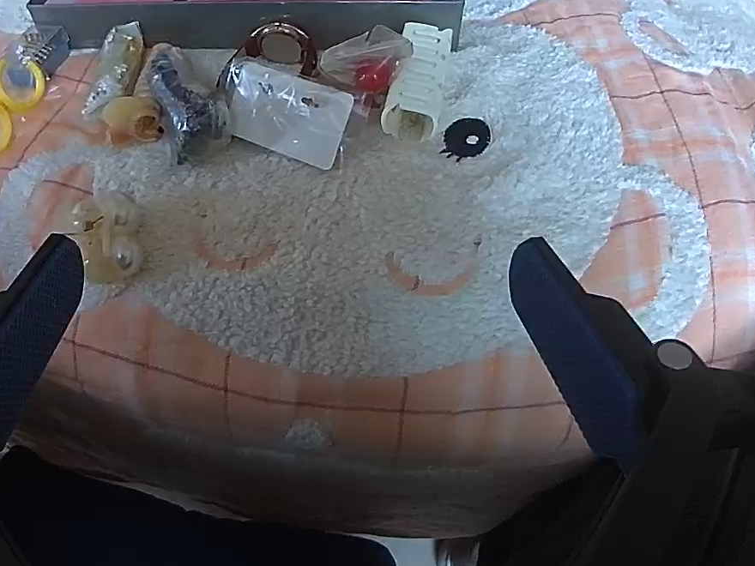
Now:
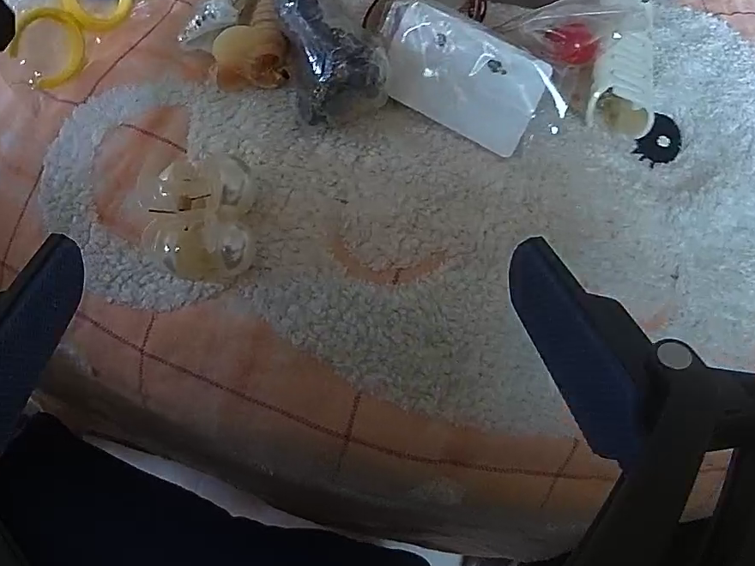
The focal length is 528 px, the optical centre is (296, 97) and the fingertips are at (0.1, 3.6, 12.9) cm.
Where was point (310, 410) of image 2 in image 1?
[195, 371]
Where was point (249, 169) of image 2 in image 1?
[134, 201]
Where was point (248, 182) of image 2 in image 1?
[133, 209]
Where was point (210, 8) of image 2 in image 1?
[101, 86]
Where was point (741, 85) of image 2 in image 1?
[554, 81]
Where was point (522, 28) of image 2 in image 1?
[324, 70]
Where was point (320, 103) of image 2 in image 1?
[181, 147]
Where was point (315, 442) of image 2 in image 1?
[205, 398]
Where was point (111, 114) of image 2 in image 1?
[36, 174]
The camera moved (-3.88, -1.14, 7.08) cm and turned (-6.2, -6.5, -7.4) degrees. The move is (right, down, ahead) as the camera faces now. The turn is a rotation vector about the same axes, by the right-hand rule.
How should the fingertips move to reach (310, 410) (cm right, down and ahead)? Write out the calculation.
In image 1: (195, 371)
Lens distortion: large, but it mostly cancels out here
With the camera's turn undone = (195, 371) rotated by (6.2, 6.5, 7.4) degrees = (231, 288)
Shift in y = 288 − 410 = -122 px
Pixels from centre = 288 − 97 = 191 px
Depth = (focal length × move down − pixels from centre × move ahead) ÷ shift = (528 × (-1.14) − 191 × 7.08) ÷ (-122) = (-601.92 − 1352.28) ÷ (-122) = -1954.2 ÷ (-122) = 16.0 cm
Right of the camera ≈ 0.5 cm
Down from the camera ≈ 10.9 cm
Offset = (right, down, depth) − fingertips = (0.5, 10.9, 16.0) − (0.1, 3.6, 12.9) = (0.4, 7.3, 3.1) cm
Would the fingertips close on that exact spot? no
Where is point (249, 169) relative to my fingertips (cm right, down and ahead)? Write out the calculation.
In image 1: (134, 201)
Lens distortion: too large to triangulate
Estimated depth ≈ 18.6 cm
Right of the camera = (x − centre x) × depth ÷ focal length = (249 − 296) × 18.6 ÷ 528 = -1.7 cm
Down from the camera = (y − centre y) × depth ÷ focal length = (169 − 97) × 18.6 ÷ 528 = 2.5 cm
Offset = (right, down, depth) − fingertips = (-1.7, 2.5, 18.6) − (0.1, 3.6, 12.9) = (-1.8, -1.1, 5.7) cm
Would the fingertips close on that exact spot? no
